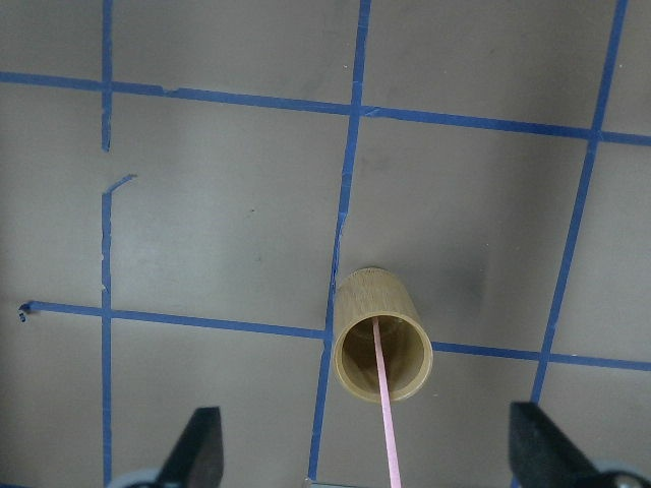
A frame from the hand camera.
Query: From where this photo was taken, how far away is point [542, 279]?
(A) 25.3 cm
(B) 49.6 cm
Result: (B) 49.6 cm
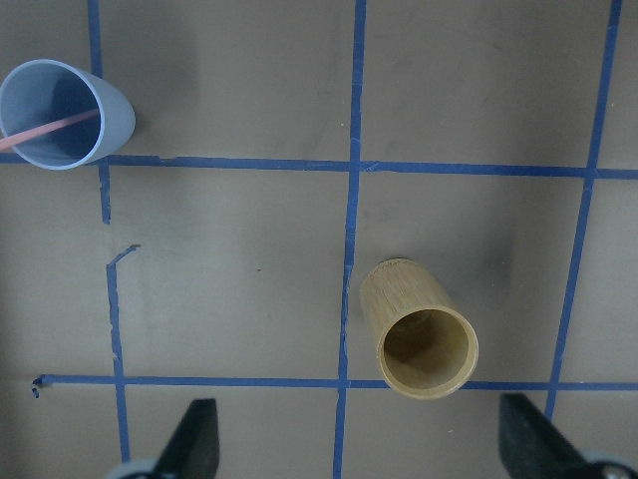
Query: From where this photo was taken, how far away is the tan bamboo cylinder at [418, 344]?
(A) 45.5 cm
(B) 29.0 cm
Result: (A) 45.5 cm
